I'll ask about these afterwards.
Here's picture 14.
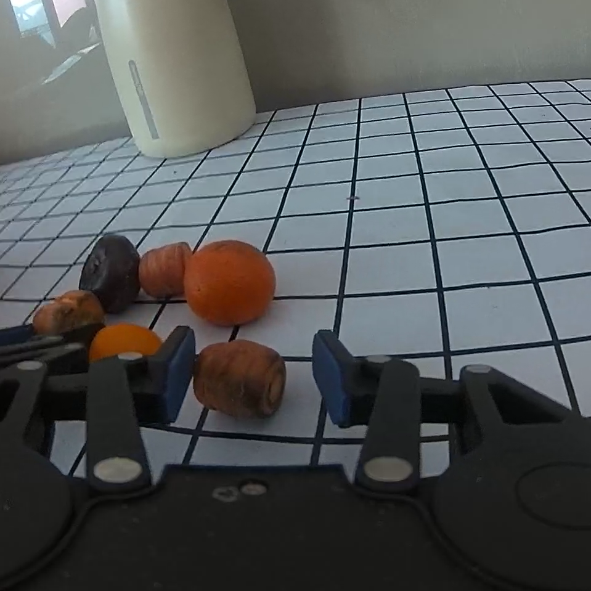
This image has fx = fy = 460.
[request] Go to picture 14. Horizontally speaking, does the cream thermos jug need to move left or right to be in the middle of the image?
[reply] right
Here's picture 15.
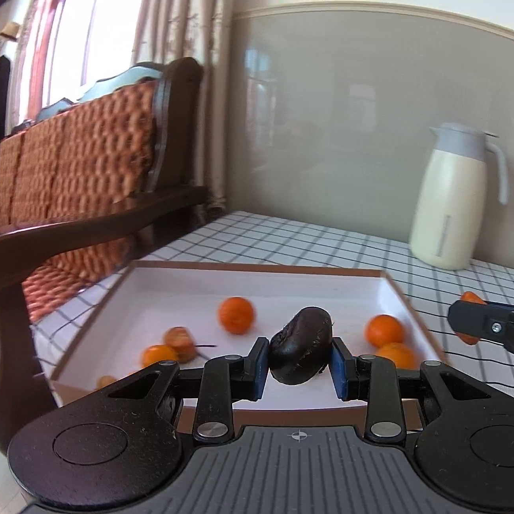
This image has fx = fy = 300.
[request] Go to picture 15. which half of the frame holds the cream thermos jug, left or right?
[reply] right
